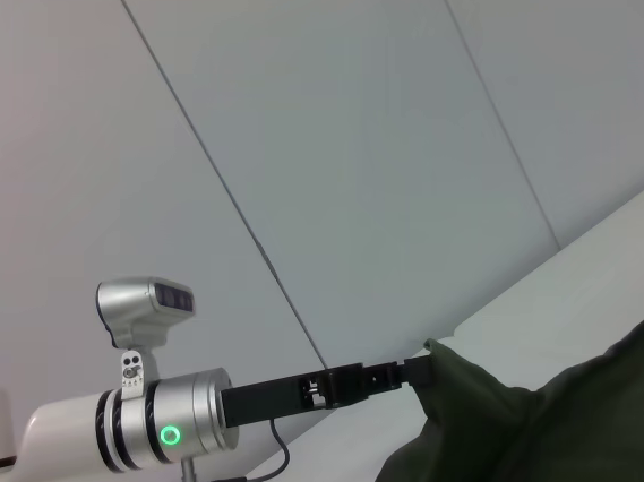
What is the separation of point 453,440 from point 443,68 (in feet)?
1.78

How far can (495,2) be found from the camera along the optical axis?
0.93 metres

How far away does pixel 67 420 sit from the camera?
46.2 cm

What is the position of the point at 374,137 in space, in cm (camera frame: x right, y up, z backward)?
(6.7, 13.3, -87.8)

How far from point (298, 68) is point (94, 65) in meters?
0.23

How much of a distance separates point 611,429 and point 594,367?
9.3 centimetres

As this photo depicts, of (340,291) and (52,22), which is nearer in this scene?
(52,22)

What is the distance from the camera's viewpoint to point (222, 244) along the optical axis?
81.5cm

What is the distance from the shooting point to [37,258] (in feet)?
2.44

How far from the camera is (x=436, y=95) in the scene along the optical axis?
0.91m

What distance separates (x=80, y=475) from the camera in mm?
461

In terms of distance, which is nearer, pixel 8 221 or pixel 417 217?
pixel 8 221

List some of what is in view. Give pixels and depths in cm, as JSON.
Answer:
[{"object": "shirt", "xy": [564, 429], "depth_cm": 55.6}]

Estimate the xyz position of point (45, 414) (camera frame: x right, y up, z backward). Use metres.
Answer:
(-0.184, -0.116, -0.468)

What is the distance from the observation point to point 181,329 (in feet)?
2.62

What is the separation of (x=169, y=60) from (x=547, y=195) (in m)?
0.55

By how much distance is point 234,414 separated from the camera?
18.74 inches

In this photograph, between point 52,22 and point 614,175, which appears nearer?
point 52,22
